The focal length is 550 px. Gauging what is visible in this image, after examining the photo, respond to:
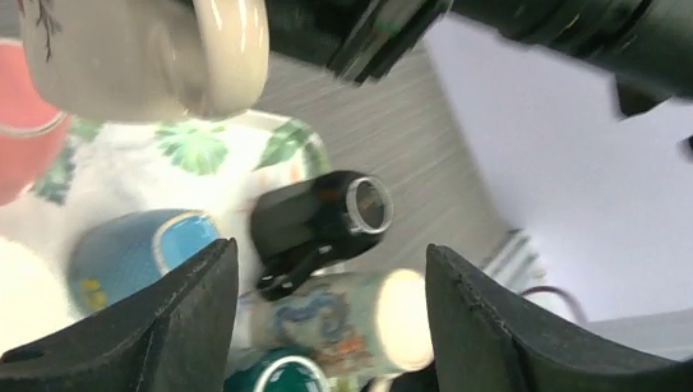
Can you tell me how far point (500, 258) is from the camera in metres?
0.791

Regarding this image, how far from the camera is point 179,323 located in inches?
3.82

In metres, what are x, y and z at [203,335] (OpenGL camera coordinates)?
(-0.029, -0.029, -0.113)

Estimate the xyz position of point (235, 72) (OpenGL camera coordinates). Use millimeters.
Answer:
(-28, 31, -136)

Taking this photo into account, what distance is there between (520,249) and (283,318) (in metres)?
0.499

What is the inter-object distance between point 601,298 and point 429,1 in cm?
79.1

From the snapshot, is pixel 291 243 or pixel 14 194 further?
pixel 291 243

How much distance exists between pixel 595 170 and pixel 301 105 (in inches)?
16.31

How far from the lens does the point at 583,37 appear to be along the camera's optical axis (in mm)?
163

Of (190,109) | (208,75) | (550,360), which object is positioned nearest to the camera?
(550,360)

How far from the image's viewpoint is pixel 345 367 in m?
0.411

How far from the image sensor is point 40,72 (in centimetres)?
17.2

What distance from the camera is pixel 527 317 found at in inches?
3.66

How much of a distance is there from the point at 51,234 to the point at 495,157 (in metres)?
0.614

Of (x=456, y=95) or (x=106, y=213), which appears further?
(x=456, y=95)

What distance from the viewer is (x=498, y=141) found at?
2.629 ft

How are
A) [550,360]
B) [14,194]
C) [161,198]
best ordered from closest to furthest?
[550,360] → [14,194] → [161,198]

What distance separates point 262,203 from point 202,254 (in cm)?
36.7

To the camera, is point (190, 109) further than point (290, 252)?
No

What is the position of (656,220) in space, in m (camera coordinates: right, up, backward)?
(0.403, -0.031, -0.719)

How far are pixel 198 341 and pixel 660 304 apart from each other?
804mm

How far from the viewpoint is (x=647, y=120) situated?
26.57 inches

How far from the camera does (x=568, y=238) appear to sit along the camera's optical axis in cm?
80.2
